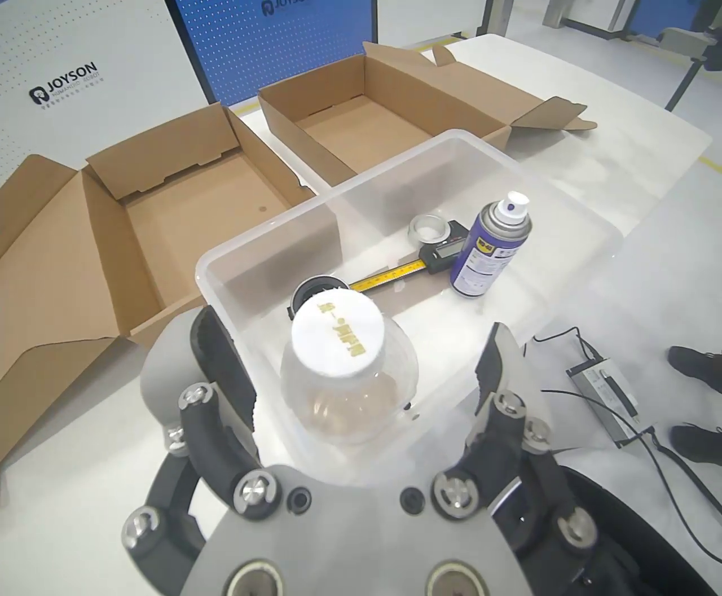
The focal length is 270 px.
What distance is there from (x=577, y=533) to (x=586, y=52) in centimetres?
438.7

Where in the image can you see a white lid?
(338, 339)

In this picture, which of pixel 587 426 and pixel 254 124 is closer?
pixel 254 124

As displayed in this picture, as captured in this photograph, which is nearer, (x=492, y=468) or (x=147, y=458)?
(x=492, y=468)

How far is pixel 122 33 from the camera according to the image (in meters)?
1.378

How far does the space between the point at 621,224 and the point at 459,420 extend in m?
0.352

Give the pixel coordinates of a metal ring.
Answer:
[428,228]

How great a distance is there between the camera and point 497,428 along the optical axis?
0.255 ft

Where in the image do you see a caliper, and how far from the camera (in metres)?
(417, 260), 0.309 metres

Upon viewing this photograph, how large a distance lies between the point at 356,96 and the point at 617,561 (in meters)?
1.106

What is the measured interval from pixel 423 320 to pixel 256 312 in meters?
0.178

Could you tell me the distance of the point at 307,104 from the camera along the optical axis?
467mm

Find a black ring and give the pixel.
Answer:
(314, 286)

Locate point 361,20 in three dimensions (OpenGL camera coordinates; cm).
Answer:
(5.3, 237.2, -206.0)

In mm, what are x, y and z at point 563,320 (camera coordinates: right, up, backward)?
(832, -44, -1050)

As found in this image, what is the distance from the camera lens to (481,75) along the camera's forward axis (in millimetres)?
537

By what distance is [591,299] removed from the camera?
1081 millimetres

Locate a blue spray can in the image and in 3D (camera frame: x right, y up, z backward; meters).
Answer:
(488, 248), at (0.110, 0.050, -0.222)

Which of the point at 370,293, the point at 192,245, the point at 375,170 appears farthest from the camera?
the point at 192,245

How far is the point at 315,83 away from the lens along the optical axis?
0.450m

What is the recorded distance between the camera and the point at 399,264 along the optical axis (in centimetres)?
31.9

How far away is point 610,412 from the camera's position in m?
0.806
